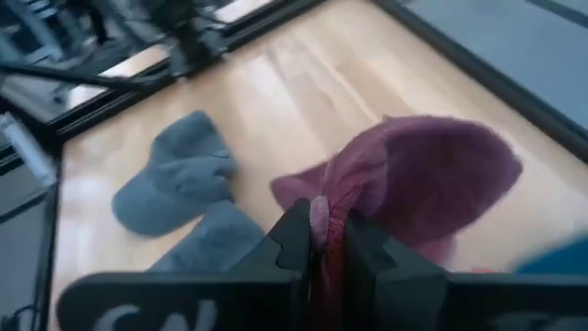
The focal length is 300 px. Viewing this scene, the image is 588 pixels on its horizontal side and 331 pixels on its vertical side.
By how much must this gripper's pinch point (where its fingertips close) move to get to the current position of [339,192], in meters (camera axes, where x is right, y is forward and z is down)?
(0.004, -0.014, -0.010)

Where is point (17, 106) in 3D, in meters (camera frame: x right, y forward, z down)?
(-0.531, 0.572, -0.114)

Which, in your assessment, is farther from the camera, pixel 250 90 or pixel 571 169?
pixel 250 90

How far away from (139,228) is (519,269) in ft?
1.599

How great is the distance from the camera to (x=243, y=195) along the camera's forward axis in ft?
1.485

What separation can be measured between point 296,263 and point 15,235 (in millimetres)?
704

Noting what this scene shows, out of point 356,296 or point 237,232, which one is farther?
point 237,232

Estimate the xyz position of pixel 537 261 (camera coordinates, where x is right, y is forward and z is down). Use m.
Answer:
(0.248, 0.303, 0.098)

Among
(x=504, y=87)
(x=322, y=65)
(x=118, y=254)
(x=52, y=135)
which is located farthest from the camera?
(x=52, y=135)

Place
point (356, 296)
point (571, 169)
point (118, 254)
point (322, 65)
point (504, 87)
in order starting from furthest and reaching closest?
1. point (322, 65)
2. point (118, 254)
3. point (504, 87)
4. point (571, 169)
5. point (356, 296)

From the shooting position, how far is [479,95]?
0.424 m

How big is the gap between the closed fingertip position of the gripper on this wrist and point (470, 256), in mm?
291

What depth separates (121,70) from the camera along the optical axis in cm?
72.4

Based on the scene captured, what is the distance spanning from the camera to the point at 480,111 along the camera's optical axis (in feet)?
1.342

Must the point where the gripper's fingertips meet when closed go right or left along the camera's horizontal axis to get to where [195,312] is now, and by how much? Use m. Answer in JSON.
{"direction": "left", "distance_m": 0.022}

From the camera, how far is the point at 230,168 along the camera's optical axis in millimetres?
444

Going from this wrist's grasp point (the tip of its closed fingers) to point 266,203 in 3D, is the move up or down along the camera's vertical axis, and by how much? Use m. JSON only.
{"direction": "down", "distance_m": 0.036}

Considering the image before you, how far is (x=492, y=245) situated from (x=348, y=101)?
280 mm

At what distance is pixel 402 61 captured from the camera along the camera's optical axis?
497 mm

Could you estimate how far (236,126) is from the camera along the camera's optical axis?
53.0cm

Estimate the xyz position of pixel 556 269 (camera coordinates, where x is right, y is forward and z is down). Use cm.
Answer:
(26.0, 29.4, 10.3)

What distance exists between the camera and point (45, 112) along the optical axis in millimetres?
634

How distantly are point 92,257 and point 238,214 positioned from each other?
0.265m

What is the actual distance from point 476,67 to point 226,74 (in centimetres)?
44.5

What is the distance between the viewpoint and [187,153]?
0.484m

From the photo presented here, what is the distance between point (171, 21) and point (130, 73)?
22.9 centimetres
